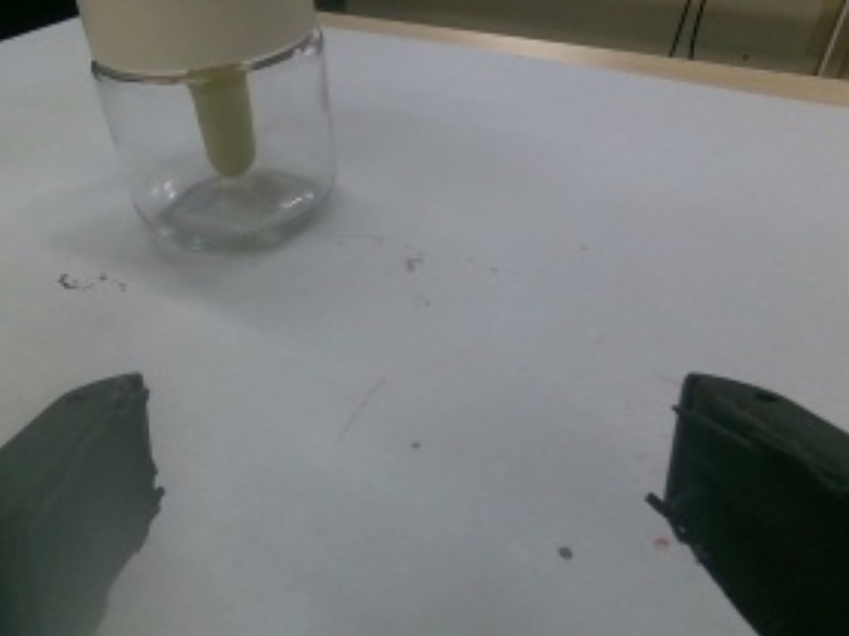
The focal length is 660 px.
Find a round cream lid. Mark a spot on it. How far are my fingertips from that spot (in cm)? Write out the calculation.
Where the fingertips would meet: pixel (401, 403), depth ~ 11.2 cm
Round cream lid: pixel (150, 38), depth ~ 20.4 cm
Forward = object depth - fingertip depth = 20.4 - 11.2 = 9.2 cm
Right of the fingertips ~ -7.0 cm
Down from the fingertips ~ -10.8 cm
Total distance = sqrt(forward**2 + right**2 + down**2) = sqrt(9.2**2 + (-7.0)**2 + (-10.8)**2) = 15.8 cm
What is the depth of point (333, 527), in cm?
16.0
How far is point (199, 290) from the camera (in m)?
0.239
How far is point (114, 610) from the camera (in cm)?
14.8
